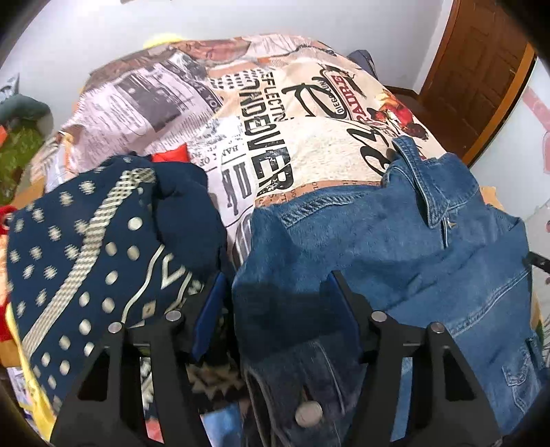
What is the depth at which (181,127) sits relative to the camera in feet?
0.97

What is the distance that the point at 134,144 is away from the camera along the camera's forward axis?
26.0 centimetres

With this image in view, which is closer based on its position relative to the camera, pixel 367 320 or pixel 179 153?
pixel 367 320

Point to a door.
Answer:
(481,69)

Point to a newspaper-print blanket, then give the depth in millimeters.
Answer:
(241, 113), 315 millimeters

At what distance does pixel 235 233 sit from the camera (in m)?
0.20

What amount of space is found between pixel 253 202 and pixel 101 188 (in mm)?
143

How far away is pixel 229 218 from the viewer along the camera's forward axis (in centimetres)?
21.5

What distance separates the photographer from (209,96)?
0.32 meters

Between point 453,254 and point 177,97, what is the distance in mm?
459

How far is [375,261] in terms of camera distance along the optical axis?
0.15m

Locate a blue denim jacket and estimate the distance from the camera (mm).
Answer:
[395,248], 163 mm

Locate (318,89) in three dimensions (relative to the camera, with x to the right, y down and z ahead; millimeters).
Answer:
(76, -240, 319)

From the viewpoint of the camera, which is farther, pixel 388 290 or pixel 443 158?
pixel 443 158

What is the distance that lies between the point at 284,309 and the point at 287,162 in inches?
5.95

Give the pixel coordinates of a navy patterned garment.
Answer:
[93, 261]

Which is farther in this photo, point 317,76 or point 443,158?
point 317,76

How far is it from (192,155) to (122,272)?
0.18 m

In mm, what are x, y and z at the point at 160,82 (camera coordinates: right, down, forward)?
(-212, -258, 282)

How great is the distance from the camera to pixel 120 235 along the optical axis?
0.334 feet

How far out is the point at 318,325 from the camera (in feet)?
0.37
